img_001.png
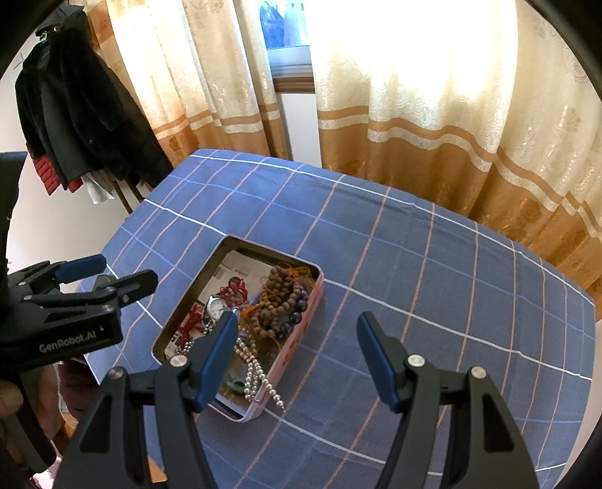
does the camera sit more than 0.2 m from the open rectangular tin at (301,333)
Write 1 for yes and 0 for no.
1
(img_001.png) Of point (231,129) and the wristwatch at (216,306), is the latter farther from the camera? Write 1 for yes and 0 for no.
0
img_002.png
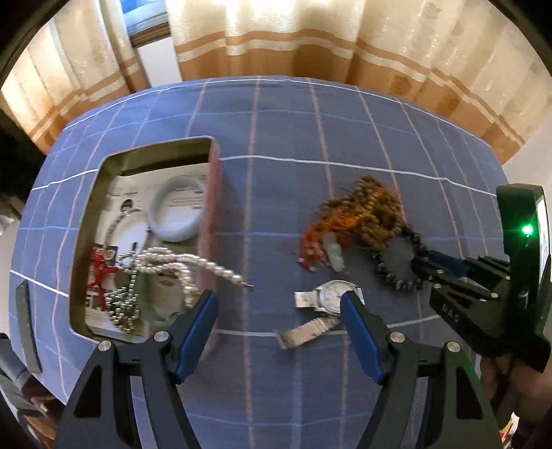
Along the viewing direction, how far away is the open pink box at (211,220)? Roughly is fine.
~0.17 m
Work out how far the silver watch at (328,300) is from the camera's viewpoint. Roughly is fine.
~0.17 m
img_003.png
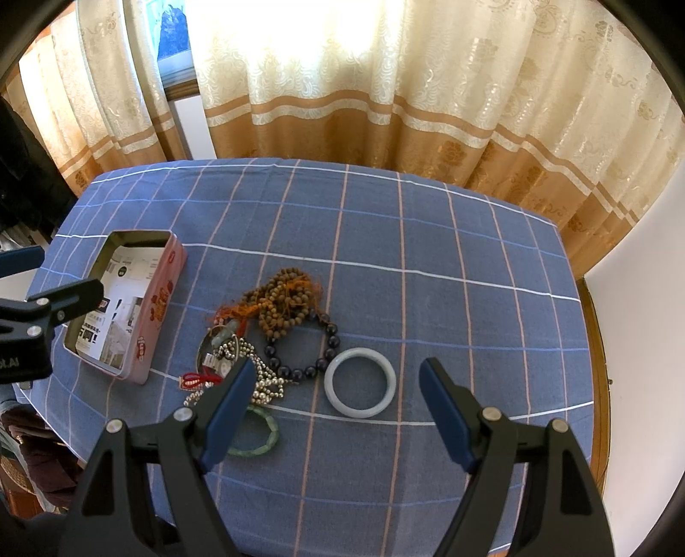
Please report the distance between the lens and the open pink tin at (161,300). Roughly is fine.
~0.28 m
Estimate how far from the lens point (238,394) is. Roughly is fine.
~0.09 m
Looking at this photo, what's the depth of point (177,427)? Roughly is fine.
~0.06 m
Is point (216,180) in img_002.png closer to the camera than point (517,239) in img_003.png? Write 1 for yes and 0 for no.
1
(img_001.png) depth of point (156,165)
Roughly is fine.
~0.95 m
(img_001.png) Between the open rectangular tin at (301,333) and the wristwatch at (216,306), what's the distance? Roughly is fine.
~0.12 m
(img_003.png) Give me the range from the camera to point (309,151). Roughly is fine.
~0.71 m
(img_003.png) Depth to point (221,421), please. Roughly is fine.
~0.07 m
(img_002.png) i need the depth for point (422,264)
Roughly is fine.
~0.18 m
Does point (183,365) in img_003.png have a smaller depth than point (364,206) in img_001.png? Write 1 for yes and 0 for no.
1
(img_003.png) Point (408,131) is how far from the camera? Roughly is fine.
~0.62 m
